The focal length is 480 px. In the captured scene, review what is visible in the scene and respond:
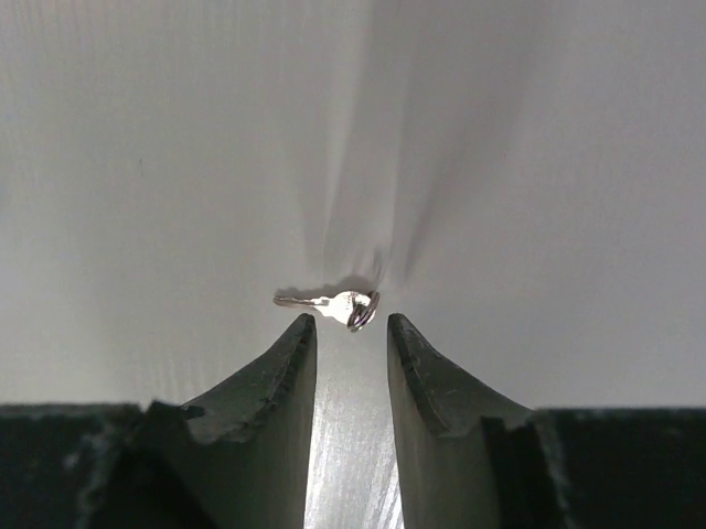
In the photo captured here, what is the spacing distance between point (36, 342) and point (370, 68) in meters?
0.17

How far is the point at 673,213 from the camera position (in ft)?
0.45

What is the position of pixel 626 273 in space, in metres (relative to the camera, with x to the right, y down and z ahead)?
(0.084, 0.003, 0.146)

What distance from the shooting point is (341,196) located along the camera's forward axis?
147 millimetres

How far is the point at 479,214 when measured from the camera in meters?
0.14

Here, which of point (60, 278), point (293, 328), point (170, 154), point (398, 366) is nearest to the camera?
point (398, 366)

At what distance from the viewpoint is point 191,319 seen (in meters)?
0.17

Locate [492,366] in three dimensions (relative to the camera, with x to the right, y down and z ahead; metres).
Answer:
(0.049, 0.036, 0.166)

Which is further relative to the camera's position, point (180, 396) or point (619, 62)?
point (180, 396)

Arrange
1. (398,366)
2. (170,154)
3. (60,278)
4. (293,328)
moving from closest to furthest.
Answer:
1. (398,366)
2. (293,328)
3. (170,154)
4. (60,278)

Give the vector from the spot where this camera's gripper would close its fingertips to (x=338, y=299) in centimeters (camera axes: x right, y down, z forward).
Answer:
(-0.4, -0.6, 1.3)

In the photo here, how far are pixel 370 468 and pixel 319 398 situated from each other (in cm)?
4.1

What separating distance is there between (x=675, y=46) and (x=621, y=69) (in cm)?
1.3

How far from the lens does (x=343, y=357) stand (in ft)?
0.57

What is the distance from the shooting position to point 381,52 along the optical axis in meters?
0.13

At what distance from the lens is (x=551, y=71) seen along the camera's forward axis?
125 millimetres

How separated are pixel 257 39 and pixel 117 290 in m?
0.10

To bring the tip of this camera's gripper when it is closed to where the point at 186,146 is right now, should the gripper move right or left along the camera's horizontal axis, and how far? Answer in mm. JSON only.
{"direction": "left", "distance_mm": 51}

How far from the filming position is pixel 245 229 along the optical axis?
157 millimetres

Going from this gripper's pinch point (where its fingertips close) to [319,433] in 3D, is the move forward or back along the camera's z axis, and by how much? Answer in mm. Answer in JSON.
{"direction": "forward", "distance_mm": 43}

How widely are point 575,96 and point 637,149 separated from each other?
2.3cm

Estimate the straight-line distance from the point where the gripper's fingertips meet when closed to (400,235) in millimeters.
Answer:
32

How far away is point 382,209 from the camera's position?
14.7 centimetres

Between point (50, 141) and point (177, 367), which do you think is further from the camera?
point (177, 367)

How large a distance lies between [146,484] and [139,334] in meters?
0.16

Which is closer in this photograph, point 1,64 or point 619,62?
point 619,62

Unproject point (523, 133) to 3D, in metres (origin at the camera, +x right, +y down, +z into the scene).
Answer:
(0.048, -0.036, 0.132)
